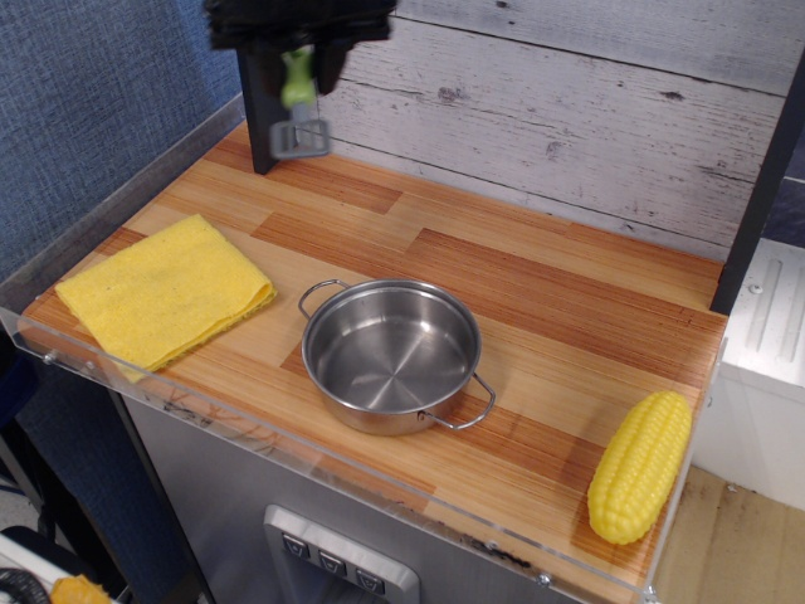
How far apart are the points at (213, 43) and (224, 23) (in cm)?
2.0
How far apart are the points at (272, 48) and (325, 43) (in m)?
0.030
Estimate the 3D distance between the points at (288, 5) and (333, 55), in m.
0.047
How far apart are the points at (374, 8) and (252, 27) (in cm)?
6.6
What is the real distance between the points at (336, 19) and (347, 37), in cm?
1.6
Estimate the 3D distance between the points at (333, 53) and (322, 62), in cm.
2.0
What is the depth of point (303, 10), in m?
0.392
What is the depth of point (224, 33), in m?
0.412
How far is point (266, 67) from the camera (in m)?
0.426
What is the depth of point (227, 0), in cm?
39.8
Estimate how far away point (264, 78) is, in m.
0.436
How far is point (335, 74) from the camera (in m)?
0.445
